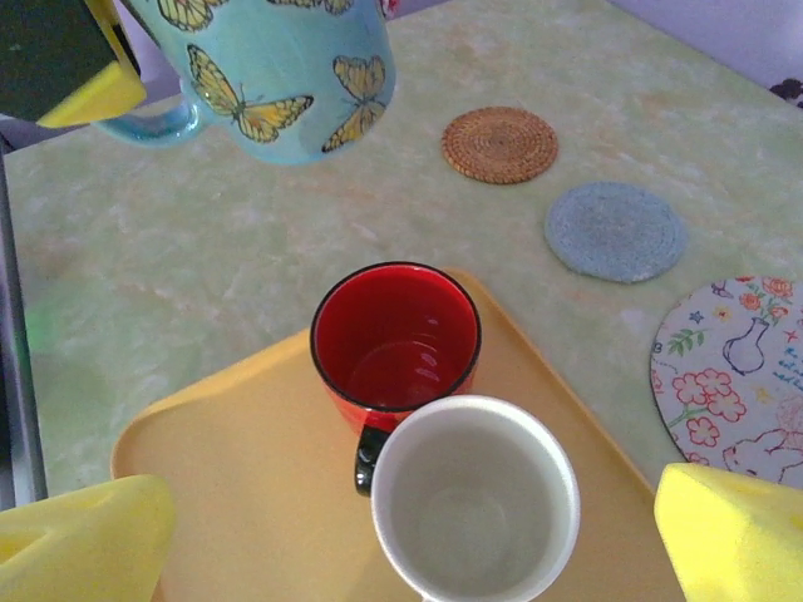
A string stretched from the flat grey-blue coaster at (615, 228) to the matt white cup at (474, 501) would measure 24.3 centimetres.
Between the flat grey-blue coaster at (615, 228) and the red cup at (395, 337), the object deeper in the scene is the flat grey-blue coaster.
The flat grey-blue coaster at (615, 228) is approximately 10.8 centimetres in width.
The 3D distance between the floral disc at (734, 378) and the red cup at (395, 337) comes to 22.5 centimetres.
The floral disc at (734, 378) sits 31.8 centimetres from the camera.
